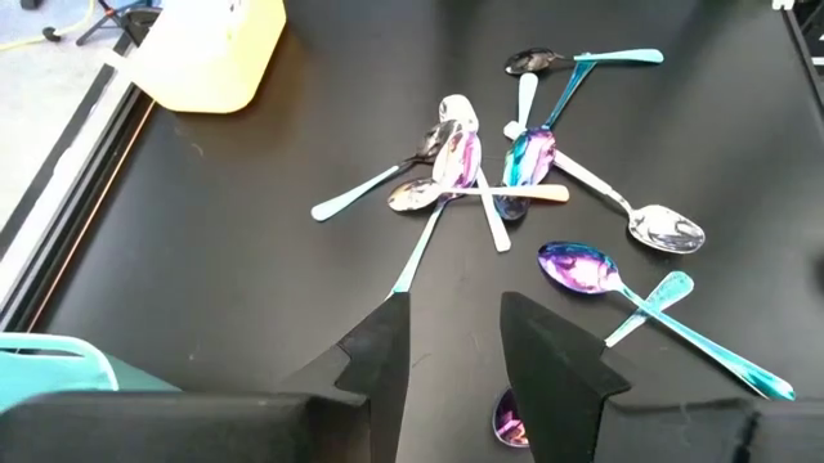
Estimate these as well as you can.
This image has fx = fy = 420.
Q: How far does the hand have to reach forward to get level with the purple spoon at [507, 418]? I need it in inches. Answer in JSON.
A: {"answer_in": 6}
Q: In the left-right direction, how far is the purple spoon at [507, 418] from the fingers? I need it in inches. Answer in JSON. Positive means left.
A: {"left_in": -2}
